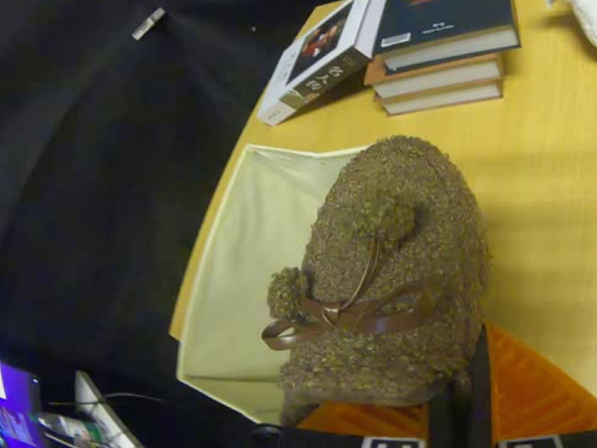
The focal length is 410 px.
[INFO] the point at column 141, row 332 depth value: 100cm
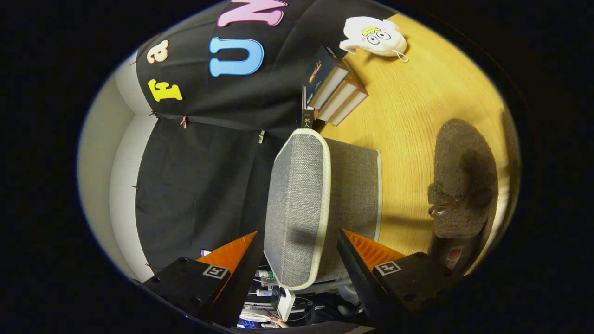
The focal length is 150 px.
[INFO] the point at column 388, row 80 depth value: 24cm
